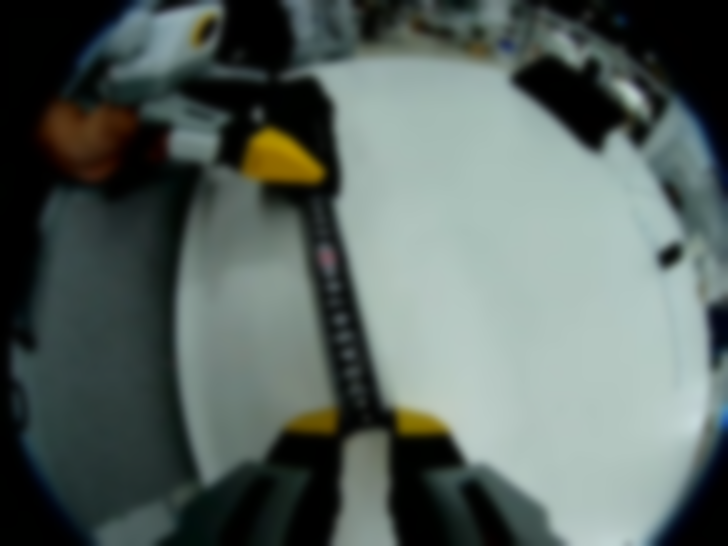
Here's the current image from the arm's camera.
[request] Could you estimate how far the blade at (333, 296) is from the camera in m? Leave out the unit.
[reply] 0.128
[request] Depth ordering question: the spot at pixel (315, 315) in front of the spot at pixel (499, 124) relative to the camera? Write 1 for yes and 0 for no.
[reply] 1
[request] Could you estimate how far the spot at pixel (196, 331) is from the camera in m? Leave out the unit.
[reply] 0.146
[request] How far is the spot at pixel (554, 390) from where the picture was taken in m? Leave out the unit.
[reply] 0.123
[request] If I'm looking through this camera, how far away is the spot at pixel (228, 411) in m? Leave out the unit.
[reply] 0.127
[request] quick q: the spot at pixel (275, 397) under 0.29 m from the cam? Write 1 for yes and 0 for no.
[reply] 1
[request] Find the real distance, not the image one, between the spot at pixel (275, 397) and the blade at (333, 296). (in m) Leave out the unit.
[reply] 0.075
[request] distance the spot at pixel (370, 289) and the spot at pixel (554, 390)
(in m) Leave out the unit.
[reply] 0.155
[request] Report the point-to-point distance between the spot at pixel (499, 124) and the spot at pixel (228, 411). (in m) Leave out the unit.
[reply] 0.398
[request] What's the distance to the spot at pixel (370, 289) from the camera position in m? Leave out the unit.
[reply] 0.152
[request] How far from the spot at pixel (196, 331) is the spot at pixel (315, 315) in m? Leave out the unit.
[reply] 0.099
